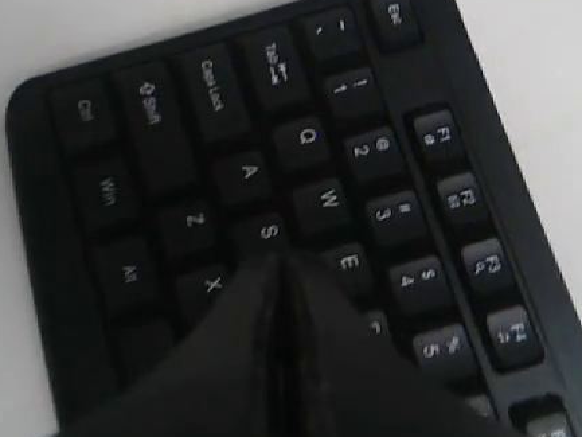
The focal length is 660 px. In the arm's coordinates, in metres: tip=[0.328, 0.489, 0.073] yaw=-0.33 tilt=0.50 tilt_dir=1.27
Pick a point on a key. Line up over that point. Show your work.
Key: pixel (144, 86)
Going straight down, the gripper lands at: (275, 297)
Offset right in the picture ≈ -0.040 m
Offset up in the picture ≈ 0.060 m
Picture right, in the arm's axes = (cos(yaw), sin(yaw)) = (cos(-0.33), sin(-0.33)) = (0.946, -0.324)
Picture up, in the arm's axes = (-sin(yaw), cos(yaw)) = (0.324, 0.946)
Move = offset right * picture right + offset up * picture up = -0.040 * (0.946, -0.324) + 0.060 * (0.324, 0.946) = (-0.018, 0.070) m
Target = tip + move = (0.328, 0.489) + (-0.018, 0.070) = (0.310, 0.559) m
Distance to move = sqrt((-0.018)^2 + 0.070^2) = 0.072 m
Lined up to begin with (within 0.02 m)? 0.072 >= 0.02, so no
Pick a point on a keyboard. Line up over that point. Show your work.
Keyboard: pixel (327, 124)
Going straight down, the gripper lands at: (275, 297)
Offset right in the picture ≈ 0.014 m
Offset up in the picture ≈ 0.050 m
Picture right, in the arm's axes = (cos(yaw), sin(yaw)) = (cos(-0.33), sin(-0.33)) = (0.946, -0.324)
Picture up, in the arm's axes = (-sin(yaw), cos(yaw)) = (0.324, 0.946)
Move = offset right * picture right + offset up * picture up = 0.014 * (0.946, -0.324) + 0.050 * (0.324, 0.946) = (0.029, 0.043) m
Target = tip + move = (0.328, 0.489) + (0.029, 0.043) = (0.357, 0.532) m
Distance to move = sqrt(0.029^2 + 0.043^2) = 0.052 m
Lined up to begin with (within 0.02 m)? 0.052 >= 0.02, so no
